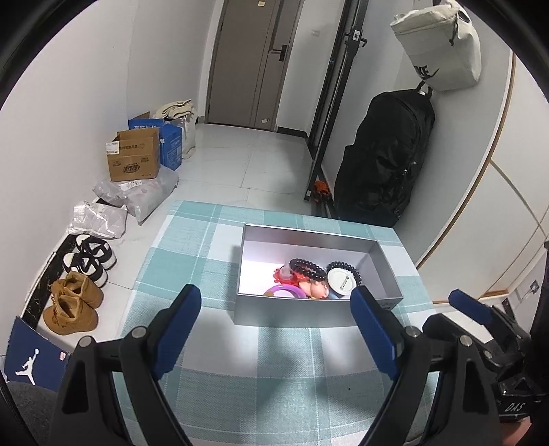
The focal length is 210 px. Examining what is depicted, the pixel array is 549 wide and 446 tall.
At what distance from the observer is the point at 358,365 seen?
193 mm

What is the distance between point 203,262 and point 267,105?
2371 mm

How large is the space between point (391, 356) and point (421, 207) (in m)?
0.57

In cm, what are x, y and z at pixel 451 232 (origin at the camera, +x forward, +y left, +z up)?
(40.6, -45.9, 0.3)

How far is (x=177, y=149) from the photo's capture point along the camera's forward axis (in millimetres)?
1189

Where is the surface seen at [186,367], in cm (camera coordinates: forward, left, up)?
(16.3, 8.6, -13.0)

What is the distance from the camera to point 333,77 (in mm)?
1558

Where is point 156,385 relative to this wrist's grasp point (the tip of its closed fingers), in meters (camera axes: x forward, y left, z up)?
(-0.086, 0.036, -0.012)

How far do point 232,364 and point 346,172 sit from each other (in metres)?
0.62

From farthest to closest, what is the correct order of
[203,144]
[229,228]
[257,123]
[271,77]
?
1. [257,123]
2. [271,77]
3. [203,144]
4. [229,228]

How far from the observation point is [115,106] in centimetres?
72.4

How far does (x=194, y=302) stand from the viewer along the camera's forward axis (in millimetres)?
98

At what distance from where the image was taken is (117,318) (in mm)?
521

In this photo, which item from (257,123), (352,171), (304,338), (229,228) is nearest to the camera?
(304,338)

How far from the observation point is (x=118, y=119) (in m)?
0.79

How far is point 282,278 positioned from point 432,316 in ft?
0.62

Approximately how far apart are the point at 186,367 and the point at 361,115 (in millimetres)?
1168

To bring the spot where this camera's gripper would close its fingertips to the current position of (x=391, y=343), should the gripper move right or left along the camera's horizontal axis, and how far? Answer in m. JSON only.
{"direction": "right", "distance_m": 0.045}

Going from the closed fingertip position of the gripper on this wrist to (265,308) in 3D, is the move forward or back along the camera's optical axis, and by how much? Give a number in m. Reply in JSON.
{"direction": "forward", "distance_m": 0.055}

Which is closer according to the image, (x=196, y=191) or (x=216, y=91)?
(x=196, y=191)

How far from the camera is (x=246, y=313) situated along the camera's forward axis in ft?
0.63

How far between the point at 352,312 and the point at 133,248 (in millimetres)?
901

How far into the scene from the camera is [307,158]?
6.012ft

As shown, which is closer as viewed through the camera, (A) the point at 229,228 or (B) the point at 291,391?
(B) the point at 291,391

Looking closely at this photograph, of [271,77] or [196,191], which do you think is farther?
[271,77]

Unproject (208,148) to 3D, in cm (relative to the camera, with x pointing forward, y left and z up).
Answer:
(161.9, 55.5, 71.8)

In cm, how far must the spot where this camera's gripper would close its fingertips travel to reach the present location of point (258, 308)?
6.7
